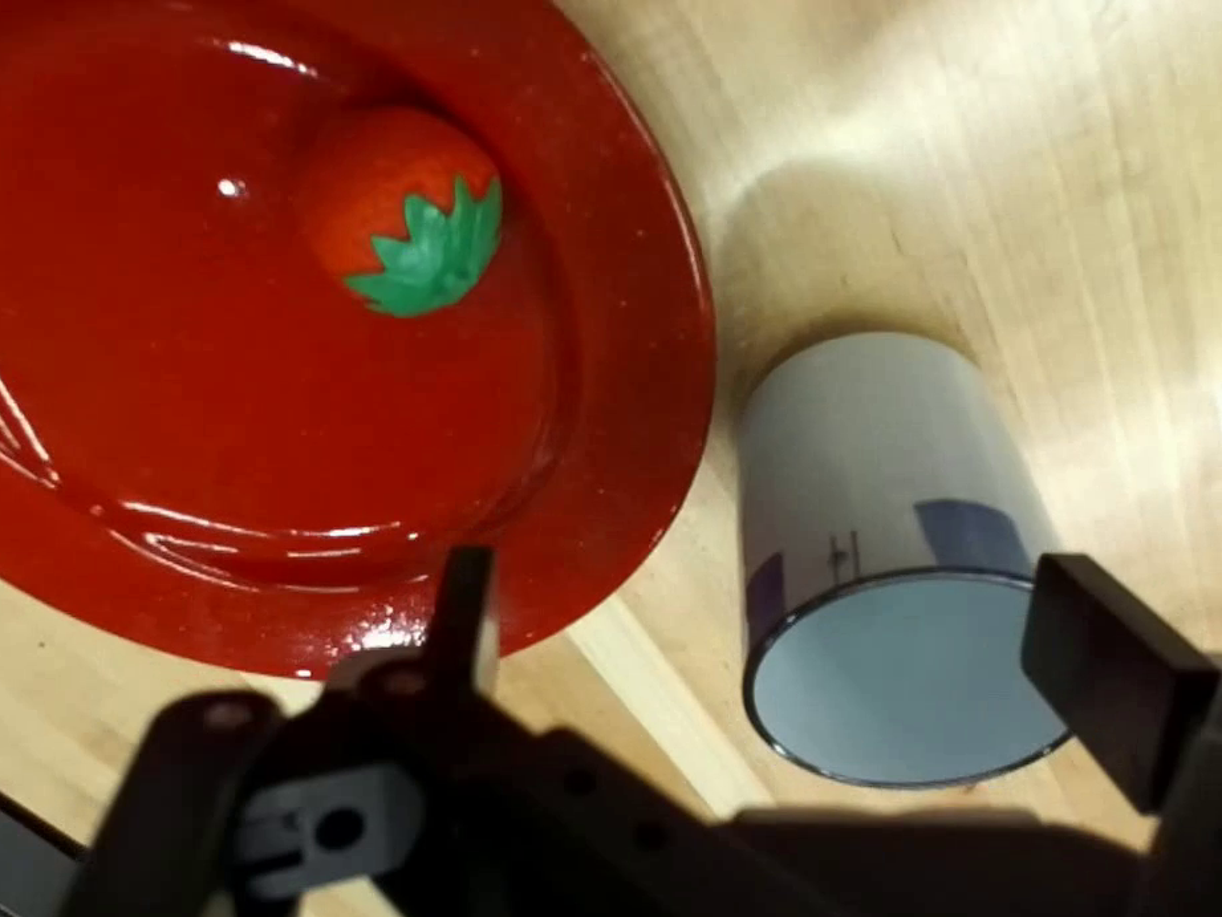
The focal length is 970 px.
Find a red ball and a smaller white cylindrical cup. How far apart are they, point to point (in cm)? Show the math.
Red ball: at (398, 210), depth ≈ 20.4 cm
Smaller white cylindrical cup: at (863, 458), depth ≈ 21.0 cm
Gap in the image plane ≈ 11.2 cm
Depth gap = 21.0 − 20.4 = 0.6 cm
Straight-line distance = √(gap in the image plane² + depth gap²) = √(11.2² + 0.6²) = 11.2 cm
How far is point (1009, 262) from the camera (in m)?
0.243
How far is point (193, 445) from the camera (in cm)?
30.3
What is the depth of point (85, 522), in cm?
32.7
